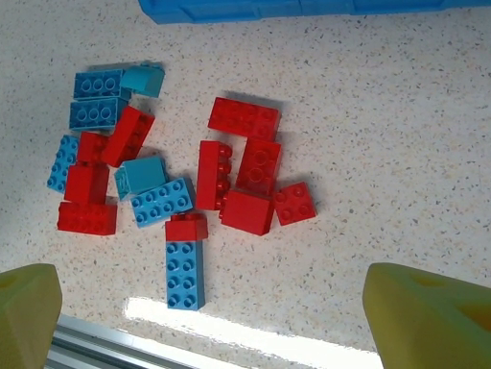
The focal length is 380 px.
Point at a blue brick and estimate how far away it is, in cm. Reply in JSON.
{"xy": [183, 256], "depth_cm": 35.6}
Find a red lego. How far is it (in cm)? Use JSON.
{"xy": [237, 118], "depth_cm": 35.7}
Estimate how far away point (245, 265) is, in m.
0.354
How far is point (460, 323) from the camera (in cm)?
6.3
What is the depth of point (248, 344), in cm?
34.3
